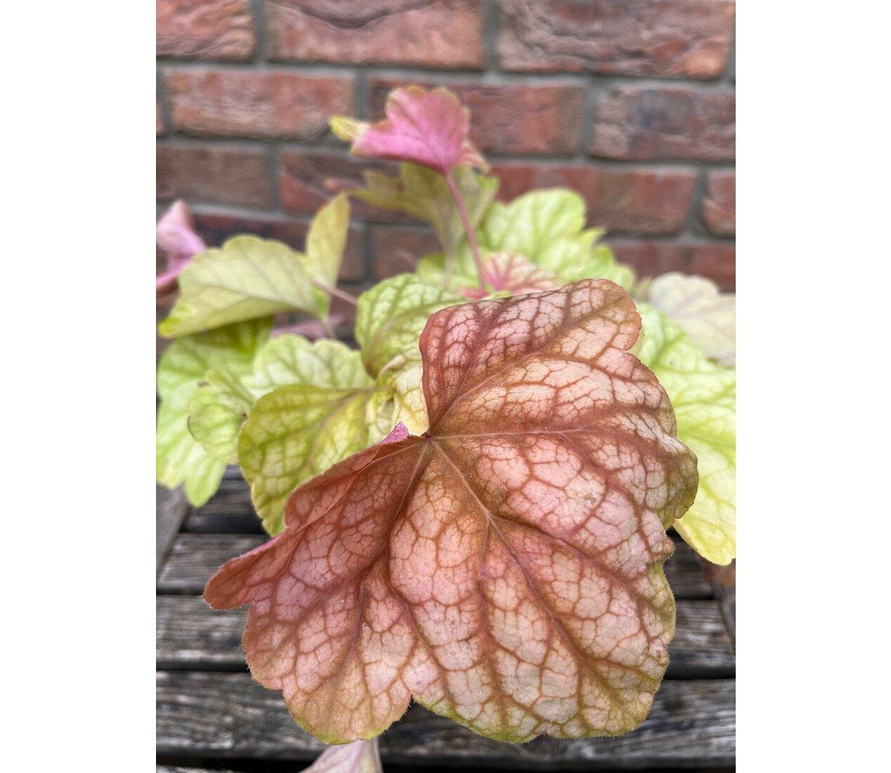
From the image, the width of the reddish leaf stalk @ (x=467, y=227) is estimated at 0.3 cm.
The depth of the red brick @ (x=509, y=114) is 67.3 cm.
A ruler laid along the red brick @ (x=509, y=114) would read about 19.1 cm.
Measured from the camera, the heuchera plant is 28.5 cm away.
